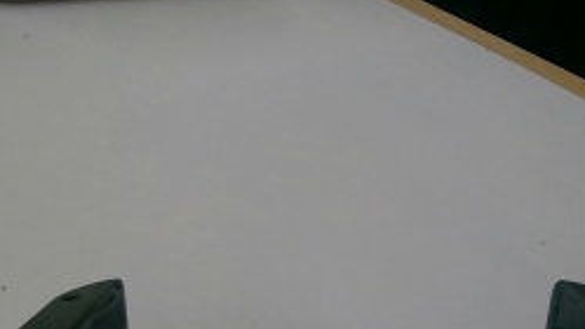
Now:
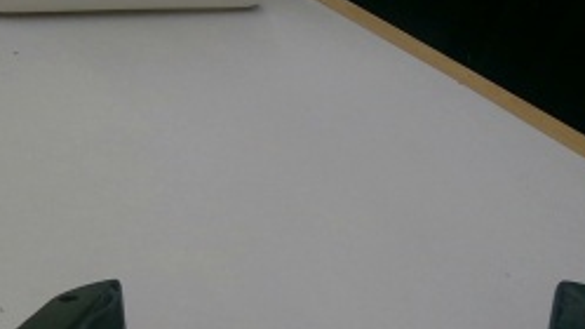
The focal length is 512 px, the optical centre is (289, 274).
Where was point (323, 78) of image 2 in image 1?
[343, 51]
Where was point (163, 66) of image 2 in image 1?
[176, 46]
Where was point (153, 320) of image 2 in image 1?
[164, 303]
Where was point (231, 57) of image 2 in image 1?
[247, 33]
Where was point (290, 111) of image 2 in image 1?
[308, 85]
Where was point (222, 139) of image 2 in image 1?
[236, 116]
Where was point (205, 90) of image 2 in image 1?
[220, 67]
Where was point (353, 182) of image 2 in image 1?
[376, 155]
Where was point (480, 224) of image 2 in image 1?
[514, 195]
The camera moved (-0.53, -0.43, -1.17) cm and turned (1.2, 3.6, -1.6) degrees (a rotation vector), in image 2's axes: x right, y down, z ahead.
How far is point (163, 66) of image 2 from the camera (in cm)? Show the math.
Match in image 1: (176, 46)
Lens distortion: small
Without the rotation = (176, 46) rotated by (-1.2, -3.6, 1.6) degrees = (149, 52)
Parallax in x = 149 − 163 = -14 px
Pixels from centre = 149 − 289 = -140 px
Depth = (focal length × move right − pixels from centre × move ahead) ÷ parallax = (512 × (-0.53) − (-140) × (-1.17)) ÷ (-14) = (-271.36 − 163.8) ÷ (-14) = -435.16 ÷ (-14) = 31.1 cm
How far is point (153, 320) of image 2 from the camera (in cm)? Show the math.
Match in image 1: (164, 303)
Lens distortion: small
Without the rotation = (164, 303) rotated by (-1.2, -3.6, 1.6) degrees = (128, 310)
Parallax in x = 128 − 153 = -25 px
Pixels from centre = 128 − 289 = -161 px
Depth = (focal length × move right − pixels from centre × move ahead) ÷ parallax = (512 × (-0.53) − (-161) × (-1.17)) ÷ (-25) = (-271.36 − 188.37) ÷ (-25) = -459.73 ÷ (-25) = 18.4 cm
